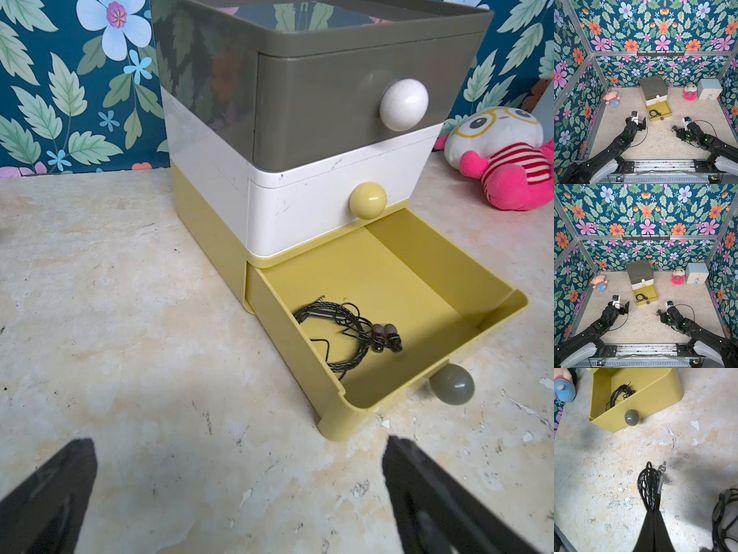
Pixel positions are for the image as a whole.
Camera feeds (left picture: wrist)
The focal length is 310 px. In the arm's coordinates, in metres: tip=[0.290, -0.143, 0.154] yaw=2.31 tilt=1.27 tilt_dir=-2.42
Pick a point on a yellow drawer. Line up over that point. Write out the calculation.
Yellow drawer: pixel (407, 278)
Going straight down, the gripper lands at: (234, 540)
Error right in the image ≈ 0.187 m
Error up in the image ≈ 0.213 m
Image right, in the arm's axes = (cos(yaw), sin(yaw)) = (cos(2.31), sin(2.31)) = (-0.674, 0.739)
Image up, in the arm's axes = (-sin(yaw), cos(yaw)) = (-0.739, -0.674)
Move = error right × image right + error up × image up = 0.187 × (-0.674, 0.739) + 0.213 × (-0.739, -0.674) = (-0.283, -0.005) m
New position = tip + move = (0.290, -0.143) + (-0.283, -0.005) = (0.007, -0.148) m
Distance to move = √((-0.283)² + (-0.005)²) = 0.283 m
Lined up before the move (within 0.02 m)? 0.283 ≥ 0.02, so no
